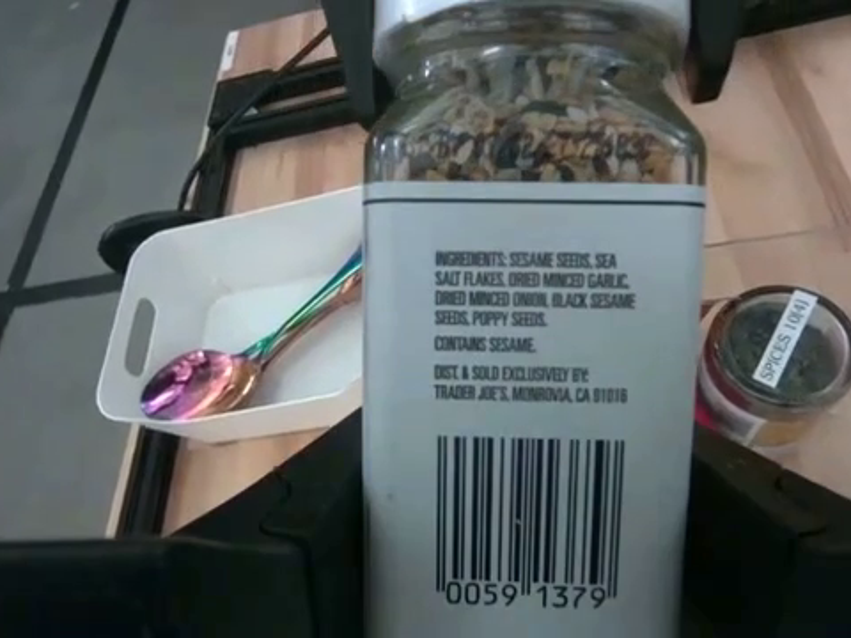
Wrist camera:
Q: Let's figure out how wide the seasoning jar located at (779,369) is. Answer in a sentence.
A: The seasoning jar located at (779,369) is approximately 2.7 in in width.
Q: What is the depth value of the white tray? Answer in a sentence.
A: Seen from the camera, the white tray lies at a depth of 17.4 in.
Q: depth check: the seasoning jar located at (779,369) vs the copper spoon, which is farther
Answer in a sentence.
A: Of the seasoning jar located at (779,369) and the copper spoon, the camera is farther from the copper spoon.
